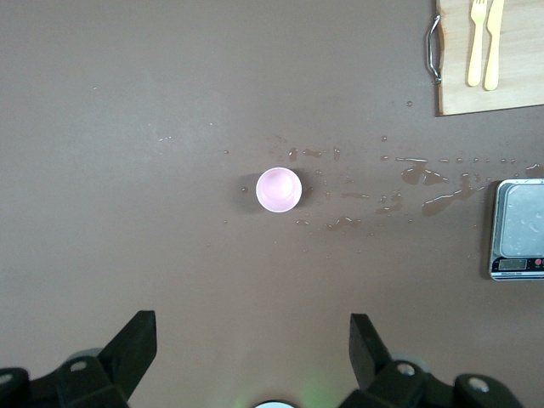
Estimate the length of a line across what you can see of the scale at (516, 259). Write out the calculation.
Actual span ≈ 20.2 cm
Edges: (516, 179), (516, 279)
Span in the image = 279 − 179 = 100 px
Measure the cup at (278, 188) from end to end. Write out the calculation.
Actual span ≈ 8.2 cm
Edges: (278, 167), (278, 212)
Span in the image = 212 − 167 = 45 px
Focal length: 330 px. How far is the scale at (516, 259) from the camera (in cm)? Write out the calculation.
Depth = focal length × actual span ÷ span in the image = 330 × 20.2 ÷ 100 = 66.7 cm
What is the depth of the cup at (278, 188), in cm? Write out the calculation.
Depth = focal length × actual span ÷ span in the image = 330 × 8.2 ÷ 45 = 60.1 cm
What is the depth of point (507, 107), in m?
0.604
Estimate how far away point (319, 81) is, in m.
0.607
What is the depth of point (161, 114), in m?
0.616
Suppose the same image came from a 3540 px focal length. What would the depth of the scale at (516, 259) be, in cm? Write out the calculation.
Depth = focal length × actual span ÷ span in the image = 3540 × 20.2 ÷ 100 = 715.1 cm
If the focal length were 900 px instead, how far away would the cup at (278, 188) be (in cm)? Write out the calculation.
Depth = focal length × actual span ÷ span in the image = 900 × 8.2 ÷ 45 = 164.0 cm
